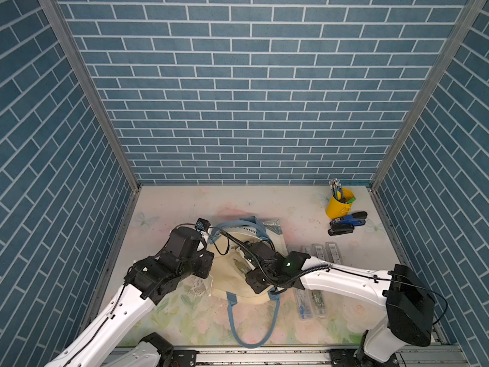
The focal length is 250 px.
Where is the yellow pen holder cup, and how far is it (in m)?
(335, 209), 1.046 m
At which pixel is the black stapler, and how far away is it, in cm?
(336, 229), 104.8 cm
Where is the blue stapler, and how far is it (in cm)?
(358, 218), 107.2 cm
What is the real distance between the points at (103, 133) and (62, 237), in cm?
46.0
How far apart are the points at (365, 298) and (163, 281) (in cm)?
39.6
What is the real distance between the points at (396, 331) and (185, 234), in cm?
45.5
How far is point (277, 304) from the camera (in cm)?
81.0
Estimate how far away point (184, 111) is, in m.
0.983
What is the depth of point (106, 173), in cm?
104.6
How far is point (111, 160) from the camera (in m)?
1.084
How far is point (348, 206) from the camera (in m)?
1.039
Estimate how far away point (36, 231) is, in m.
0.673
